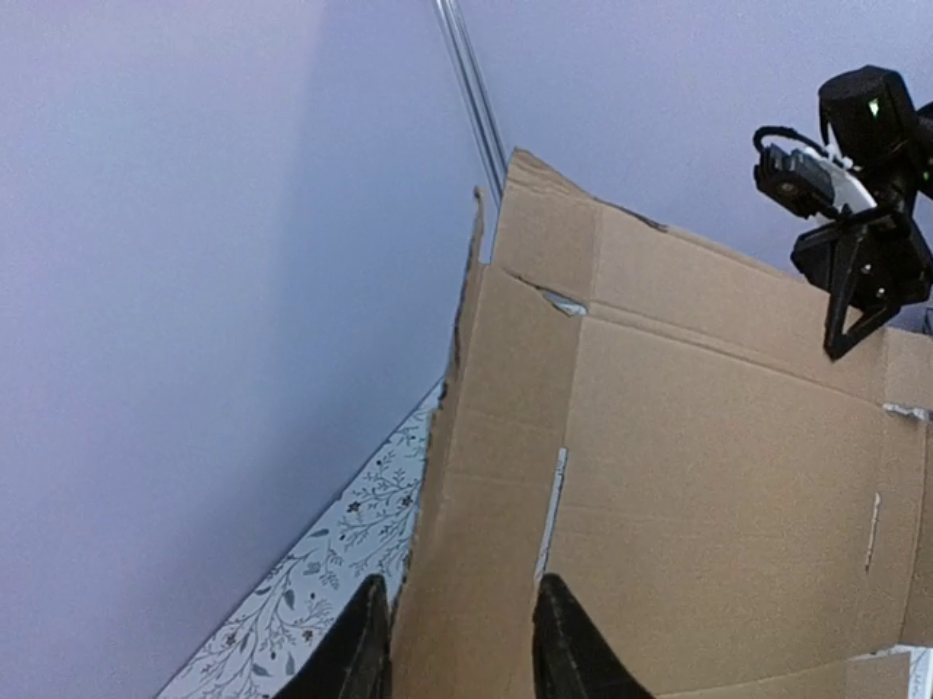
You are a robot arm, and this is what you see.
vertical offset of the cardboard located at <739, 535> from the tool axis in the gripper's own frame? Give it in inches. 3.8in down.
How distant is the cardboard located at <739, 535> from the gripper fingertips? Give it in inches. 7.7in.
